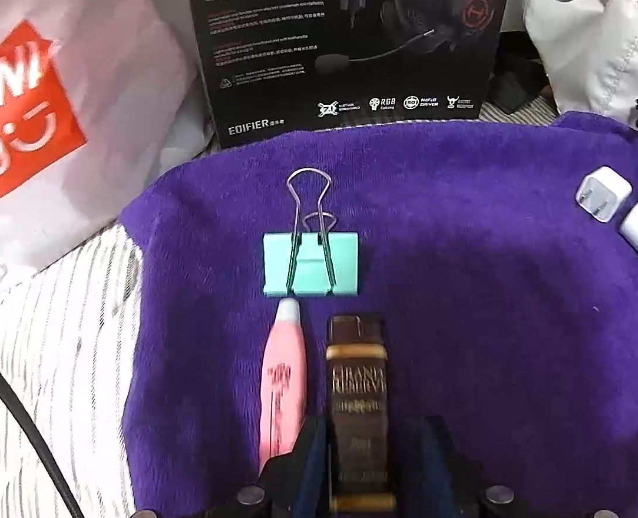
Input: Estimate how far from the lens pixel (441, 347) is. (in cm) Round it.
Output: 14 cm.
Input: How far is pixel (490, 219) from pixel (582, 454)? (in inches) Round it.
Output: 5 in.
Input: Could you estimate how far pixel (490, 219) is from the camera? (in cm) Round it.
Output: 18 cm.
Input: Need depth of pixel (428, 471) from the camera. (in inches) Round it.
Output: 3 in.
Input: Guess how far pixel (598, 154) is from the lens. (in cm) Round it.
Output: 20 cm.
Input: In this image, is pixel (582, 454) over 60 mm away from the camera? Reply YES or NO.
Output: YES.
